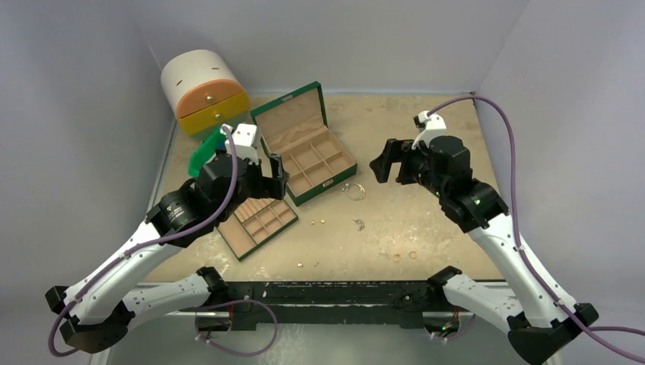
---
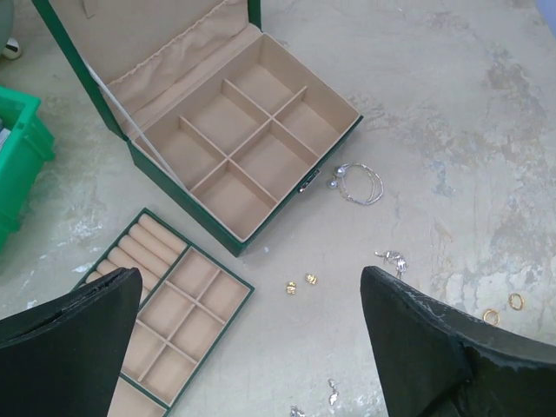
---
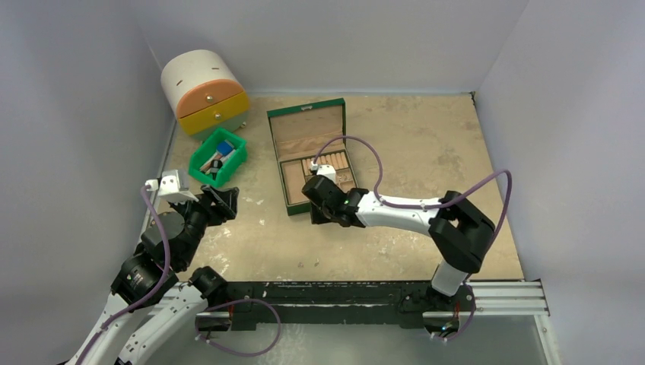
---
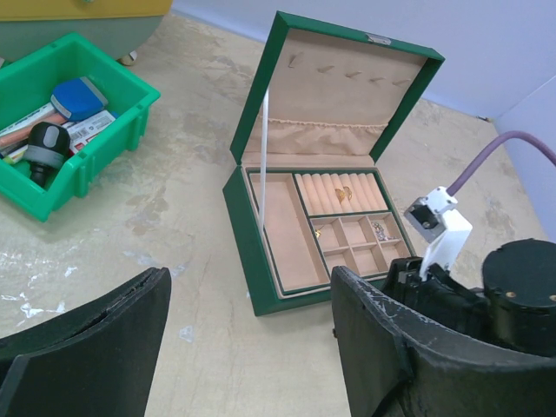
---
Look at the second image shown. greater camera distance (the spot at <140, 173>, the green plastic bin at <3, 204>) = the spot at <140, 173>
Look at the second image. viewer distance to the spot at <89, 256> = 41.0 centimeters
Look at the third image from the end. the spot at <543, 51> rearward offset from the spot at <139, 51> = 30.1 centimeters
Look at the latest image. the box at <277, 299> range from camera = 39.0 centimeters
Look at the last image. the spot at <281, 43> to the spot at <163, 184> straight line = 21.7 centimeters
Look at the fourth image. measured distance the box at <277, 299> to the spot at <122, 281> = 16.2 centimeters
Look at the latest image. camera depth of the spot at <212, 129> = 53.6 centimeters
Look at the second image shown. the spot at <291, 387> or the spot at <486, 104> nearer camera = the spot at <291, 387>
